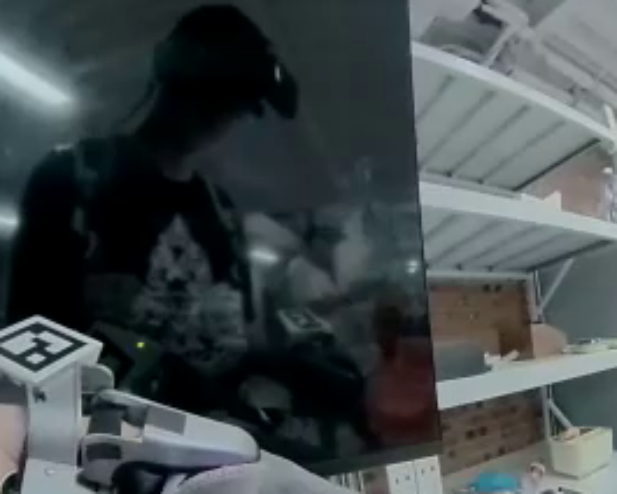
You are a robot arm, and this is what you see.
How much distance separates the camera from the screen at column 180, row 171, in centimetres? Use a full sentence. Answer: From the lens, the screen at column 180, row 171 is about 30.3 cm away.
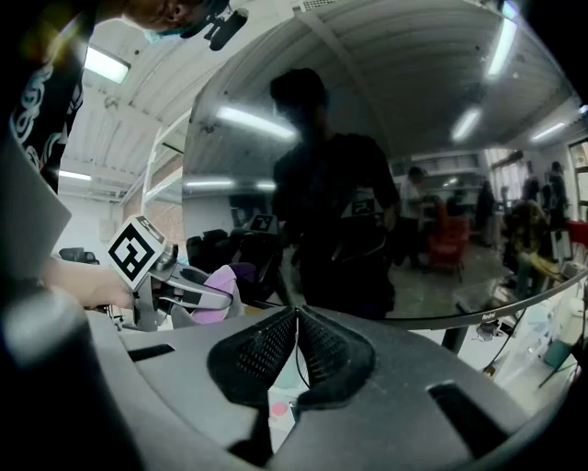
How much distance separates the camera from point column 260, row 144, in centimetres? Use a full sentence. Answer: From the lens, point column 260, row 144 is about 18.3 cm away.
